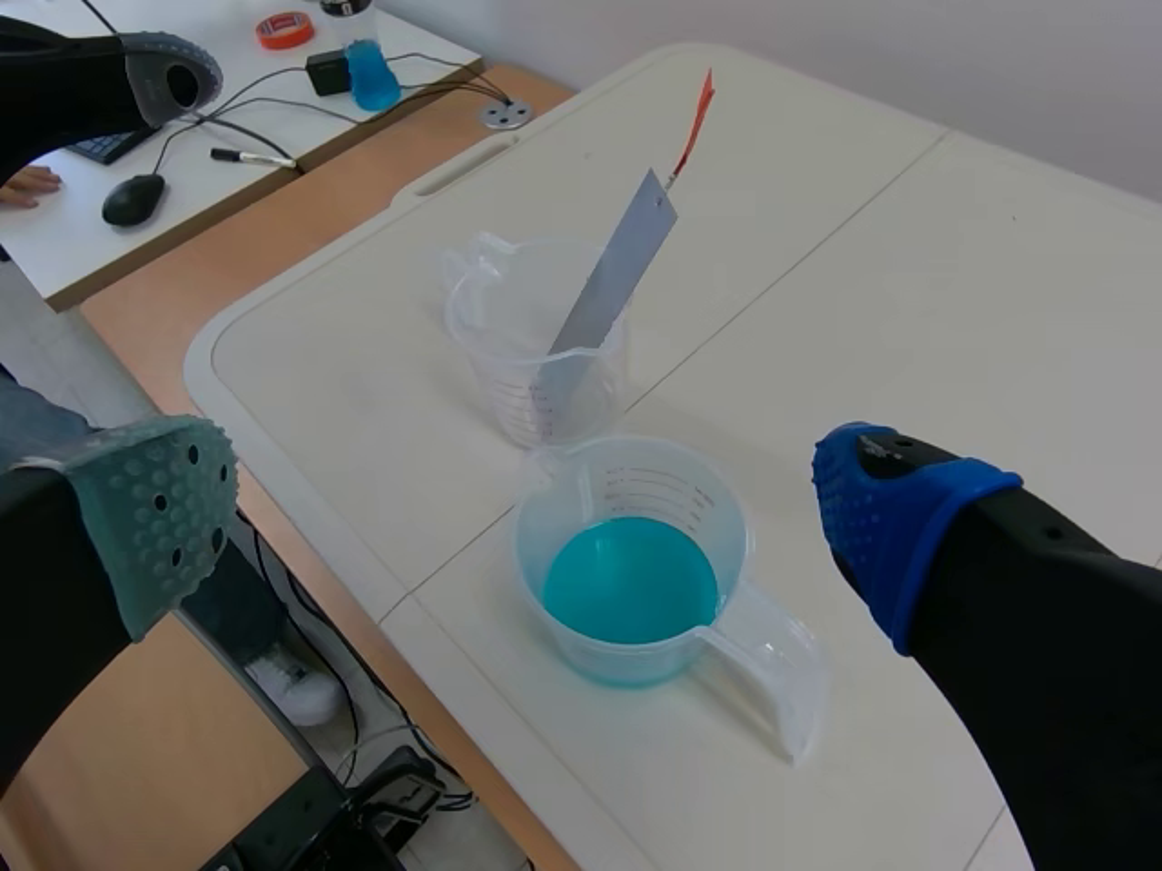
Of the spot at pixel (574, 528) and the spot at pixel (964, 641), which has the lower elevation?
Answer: The spot at pixel (574, 528)
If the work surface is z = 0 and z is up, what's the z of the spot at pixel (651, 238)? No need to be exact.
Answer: ~4 in
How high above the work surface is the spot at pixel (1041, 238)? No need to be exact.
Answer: ~0 in
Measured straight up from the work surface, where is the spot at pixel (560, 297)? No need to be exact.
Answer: ~2 in
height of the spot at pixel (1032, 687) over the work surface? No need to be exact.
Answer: ~10 in
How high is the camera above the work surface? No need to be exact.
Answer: ~13 in
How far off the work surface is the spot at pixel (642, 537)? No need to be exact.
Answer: ~1 in
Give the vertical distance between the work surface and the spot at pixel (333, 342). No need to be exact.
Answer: ~0 in
